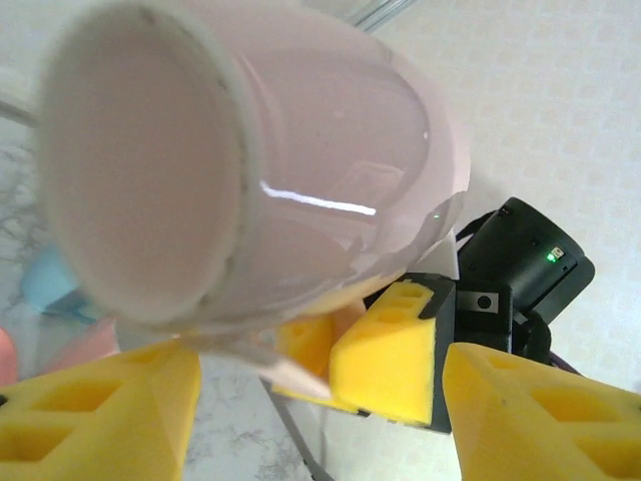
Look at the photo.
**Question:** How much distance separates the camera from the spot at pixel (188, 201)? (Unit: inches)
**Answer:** Estimated at 2.8 inches.

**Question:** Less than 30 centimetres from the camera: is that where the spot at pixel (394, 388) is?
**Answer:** Yes

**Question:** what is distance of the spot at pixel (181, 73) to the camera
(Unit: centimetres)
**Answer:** I'd estimate 6.5 centimetres.

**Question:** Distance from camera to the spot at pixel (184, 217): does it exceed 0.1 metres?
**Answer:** No

